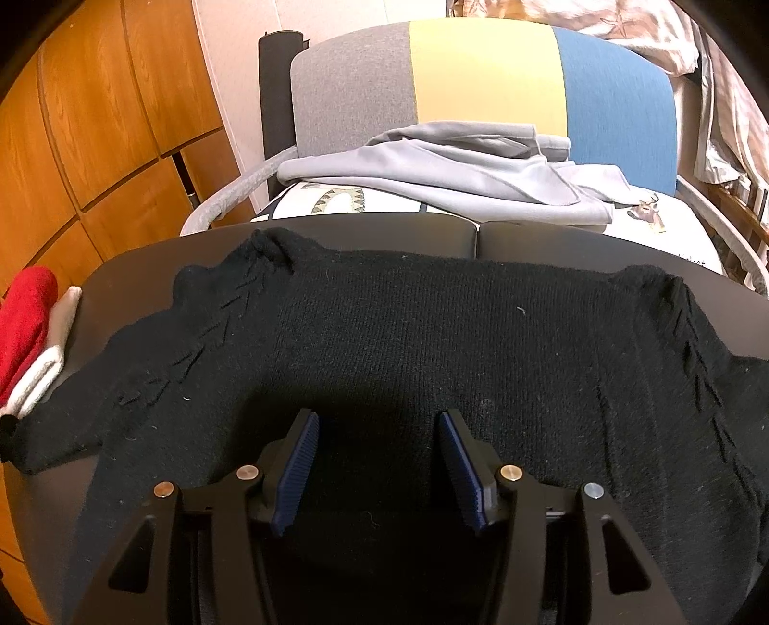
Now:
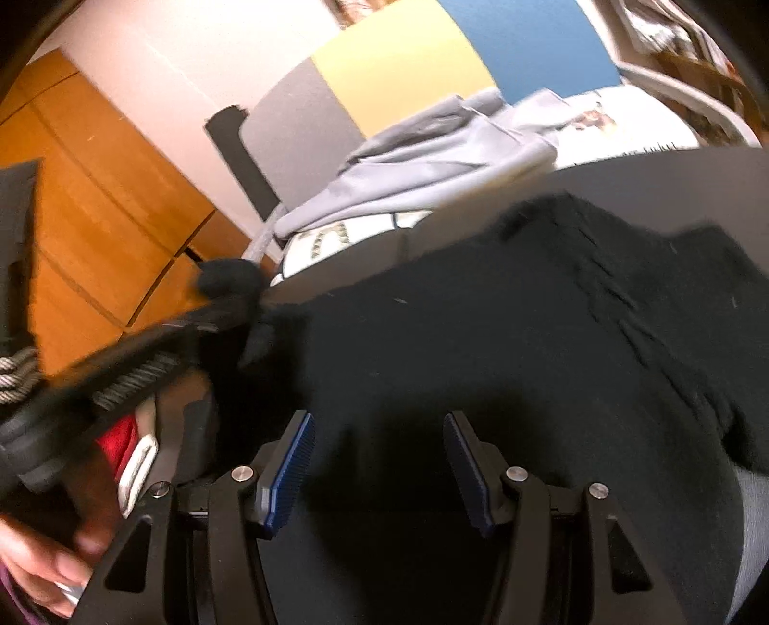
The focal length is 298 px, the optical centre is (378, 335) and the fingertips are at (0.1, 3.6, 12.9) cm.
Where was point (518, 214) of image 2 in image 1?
[653, 279]
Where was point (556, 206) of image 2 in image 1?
[674, 288]
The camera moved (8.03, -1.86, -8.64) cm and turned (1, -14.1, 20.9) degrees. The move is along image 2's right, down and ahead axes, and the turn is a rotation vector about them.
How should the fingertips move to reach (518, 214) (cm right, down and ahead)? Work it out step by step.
Same point in image 1: (653, 279)
Lens distortion: too large to triangulate
Depth by eye ≈ 18.0 cm
Right of the camera ≈ 9.9 cm
Down from the camera ≈ -8.5 cm
From the fingertips = (right, down, depth) − fingertips = (9.9, -8.5, 18.0) − (0.1, 3.6, 12.9) = (9.8, -12.1, 5.1) cm
Between the fingers? no
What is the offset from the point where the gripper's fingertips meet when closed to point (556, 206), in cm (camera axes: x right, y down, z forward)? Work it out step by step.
Same point in image 1: (674, 288)
Lens distortion: too large to triangulate
Depth by eye ≈ 16.5 cm
Right of the camera ≈ 12.4 cm
Down from the camera ≈ -8.9 cm
From the fingertips = (right, down, depth) − fingertips = (12.4, -8.9, 16.5) − (0.1, 3.6, 12.9) = (12.3, -12.5, 3.6) cm
Between the fingers? no
